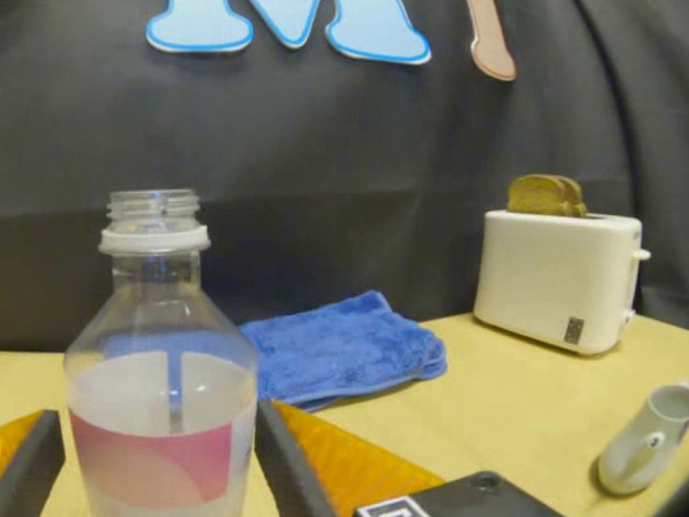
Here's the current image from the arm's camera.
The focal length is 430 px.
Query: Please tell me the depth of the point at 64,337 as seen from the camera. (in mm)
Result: 392 millimeters
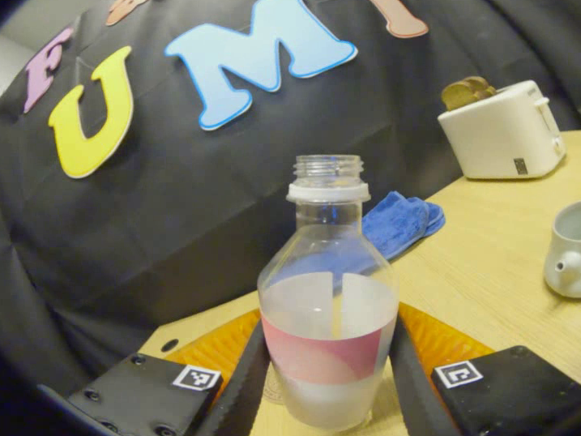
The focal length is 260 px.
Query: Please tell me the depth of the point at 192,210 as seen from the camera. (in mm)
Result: 527 millimeters
